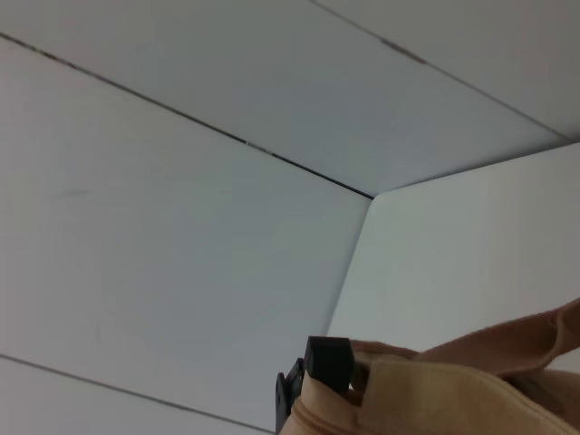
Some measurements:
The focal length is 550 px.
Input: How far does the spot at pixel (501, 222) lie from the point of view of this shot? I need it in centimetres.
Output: 56.9cm
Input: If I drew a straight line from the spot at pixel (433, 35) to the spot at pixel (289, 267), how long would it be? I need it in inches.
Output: 18.6in
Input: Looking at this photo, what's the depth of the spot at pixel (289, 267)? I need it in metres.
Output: 0.849m
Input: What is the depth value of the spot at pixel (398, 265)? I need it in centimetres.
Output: 73.0cm
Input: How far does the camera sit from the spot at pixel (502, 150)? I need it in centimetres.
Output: 59.9cm
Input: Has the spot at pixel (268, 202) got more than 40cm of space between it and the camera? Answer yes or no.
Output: yes
